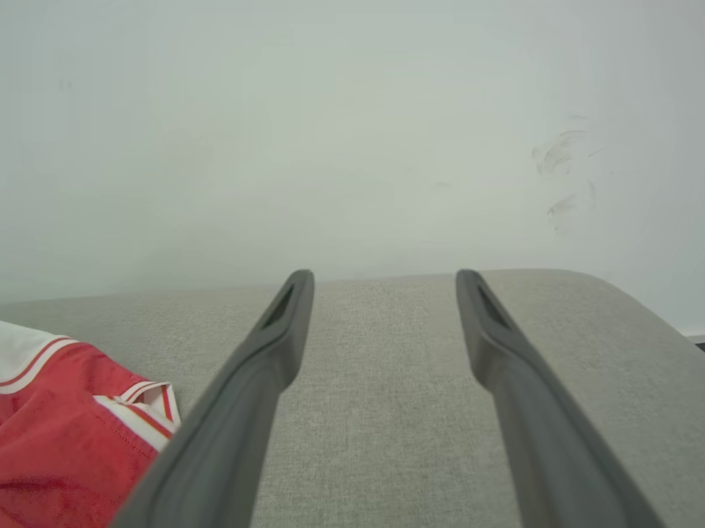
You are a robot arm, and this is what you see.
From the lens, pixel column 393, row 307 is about 37 centimetres away.
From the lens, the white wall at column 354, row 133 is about 54 centimetres away.
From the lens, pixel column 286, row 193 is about 58 centimetres away.
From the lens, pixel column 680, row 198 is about 57 centimetres away.
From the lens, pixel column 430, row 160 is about 55 centimetres away.
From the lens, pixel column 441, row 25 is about 47 centimetres away.
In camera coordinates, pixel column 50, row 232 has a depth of 61 centimetres.
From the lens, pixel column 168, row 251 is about 62 centimetres away.
